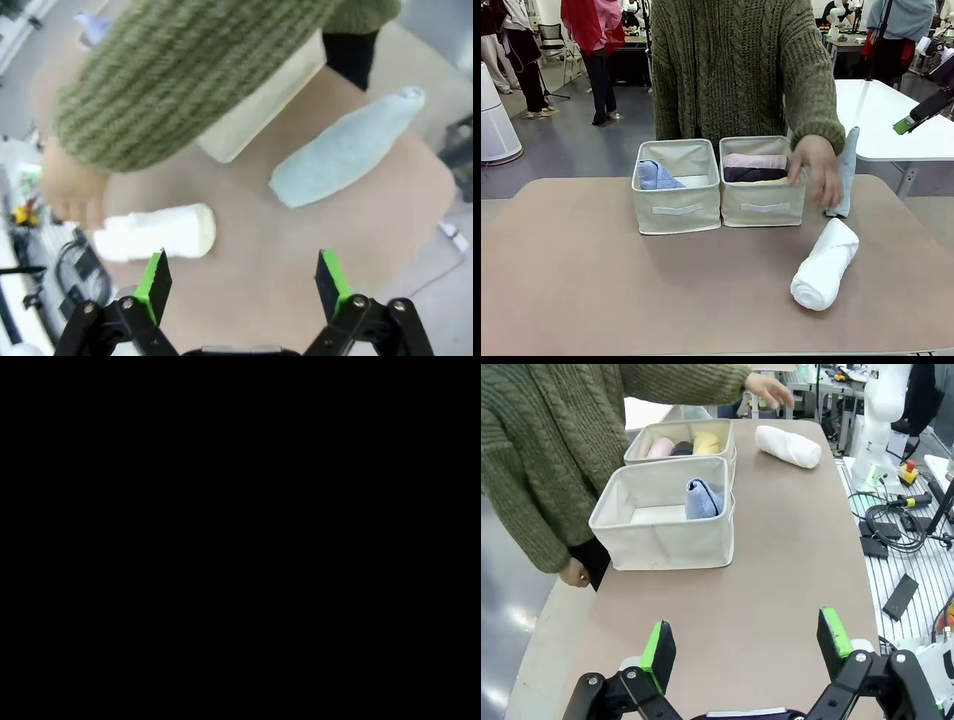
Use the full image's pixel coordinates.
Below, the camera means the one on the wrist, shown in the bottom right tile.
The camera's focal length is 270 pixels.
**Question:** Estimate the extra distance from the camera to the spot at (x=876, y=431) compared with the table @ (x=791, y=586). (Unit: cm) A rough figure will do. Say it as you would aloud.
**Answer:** Twenty-five centimetres

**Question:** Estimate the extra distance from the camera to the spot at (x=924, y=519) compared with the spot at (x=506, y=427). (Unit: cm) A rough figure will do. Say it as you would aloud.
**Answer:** Thirty-seven centimetres

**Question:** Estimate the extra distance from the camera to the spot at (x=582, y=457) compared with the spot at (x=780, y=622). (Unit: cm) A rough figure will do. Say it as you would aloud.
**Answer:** Eight centimetres

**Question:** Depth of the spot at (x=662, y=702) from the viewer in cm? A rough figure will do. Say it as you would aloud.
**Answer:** Nine centimetres

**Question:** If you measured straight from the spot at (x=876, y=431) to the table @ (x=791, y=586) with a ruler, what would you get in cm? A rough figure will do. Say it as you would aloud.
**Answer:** Seventy centimetres

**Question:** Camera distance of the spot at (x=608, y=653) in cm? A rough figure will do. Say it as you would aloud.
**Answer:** Forty-seven centimetres

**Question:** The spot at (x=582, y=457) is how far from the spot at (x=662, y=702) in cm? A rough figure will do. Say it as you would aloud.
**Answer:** Sixty-two centimetres

